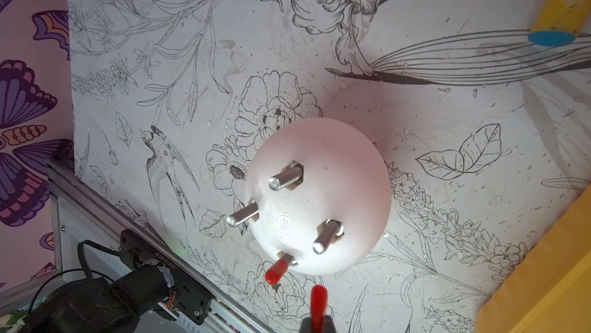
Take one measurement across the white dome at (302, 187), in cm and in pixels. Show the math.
Physical size ≈ 9.9 cm
Endpoints: (269, 137), (353, 264)
Apparent size = √((353 − 269)² + (264 − 137)²) = 152 px
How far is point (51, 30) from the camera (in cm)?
37.3
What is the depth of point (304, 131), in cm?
15.8
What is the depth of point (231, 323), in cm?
38.3
